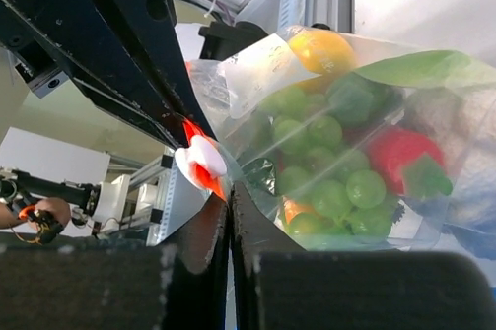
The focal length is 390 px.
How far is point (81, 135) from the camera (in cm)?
220.5
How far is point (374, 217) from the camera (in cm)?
19.0
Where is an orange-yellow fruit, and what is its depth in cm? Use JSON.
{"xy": [321, 52], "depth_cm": 22.0}
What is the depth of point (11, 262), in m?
0.034
